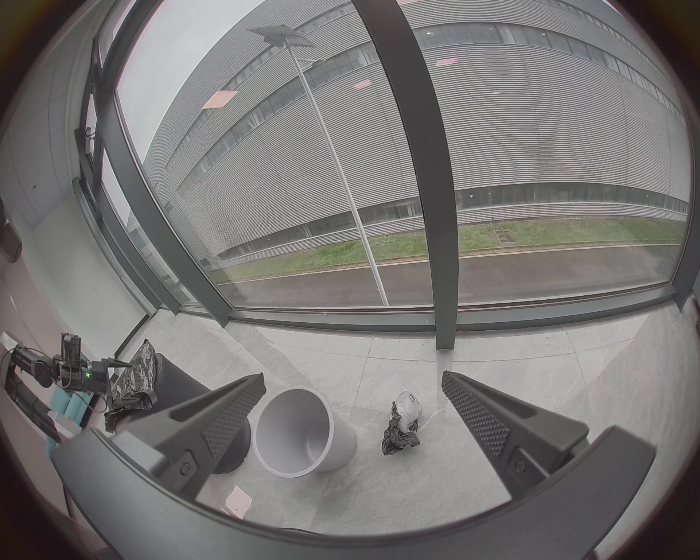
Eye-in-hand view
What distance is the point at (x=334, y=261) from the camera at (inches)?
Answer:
~28.9 in.
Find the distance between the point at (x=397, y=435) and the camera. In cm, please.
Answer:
~39.1 cm.
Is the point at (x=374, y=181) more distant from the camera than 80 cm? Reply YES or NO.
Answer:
NO.
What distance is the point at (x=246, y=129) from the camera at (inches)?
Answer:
~18.4 in.
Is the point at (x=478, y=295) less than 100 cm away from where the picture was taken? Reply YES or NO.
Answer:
YES.
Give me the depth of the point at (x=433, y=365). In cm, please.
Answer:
~59.9 cm.
